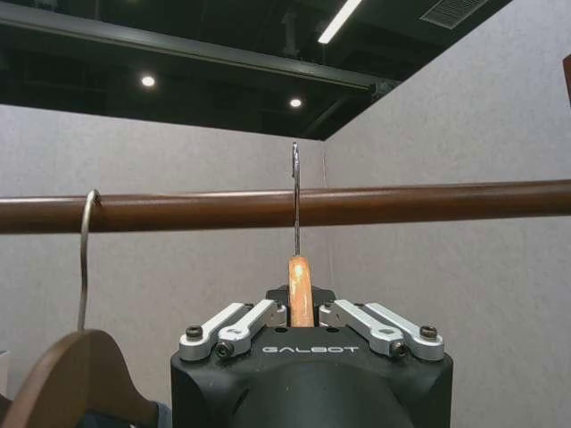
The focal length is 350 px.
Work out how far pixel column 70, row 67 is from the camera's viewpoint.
I'd estimate 451.7 cm.
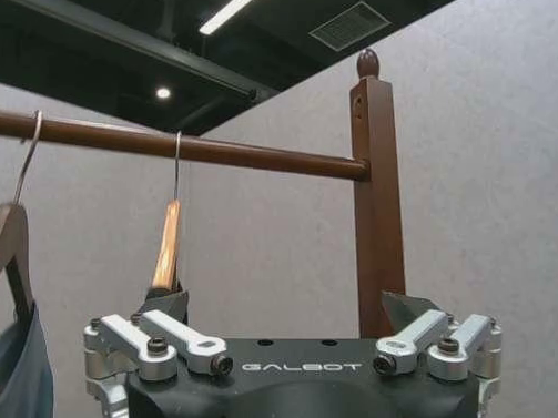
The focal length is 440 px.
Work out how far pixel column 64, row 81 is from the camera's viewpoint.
I'd estimate 508.6 cm.
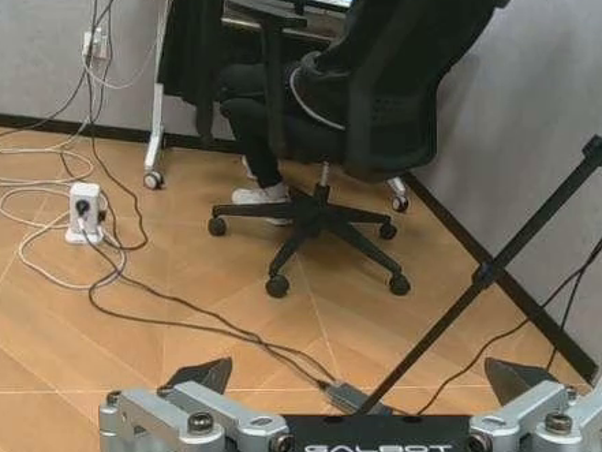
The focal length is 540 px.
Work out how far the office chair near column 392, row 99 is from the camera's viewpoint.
I'd estimate 138.9 cm.
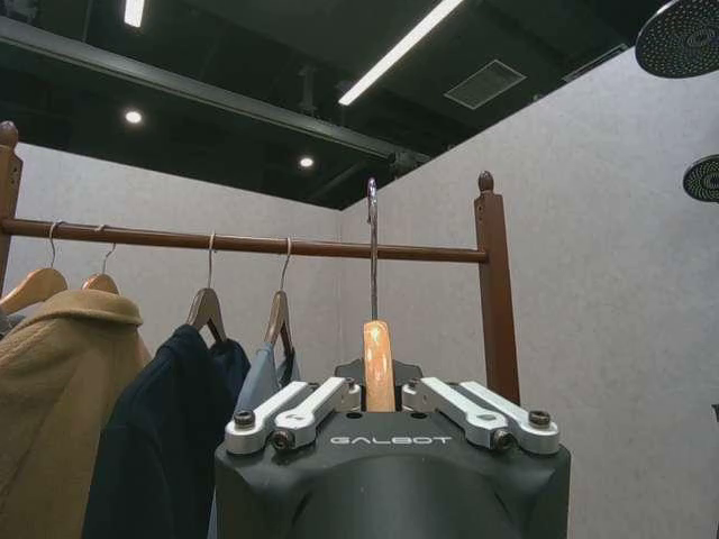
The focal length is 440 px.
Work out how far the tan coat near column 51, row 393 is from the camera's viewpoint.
I'd estimate 44.2 cm.
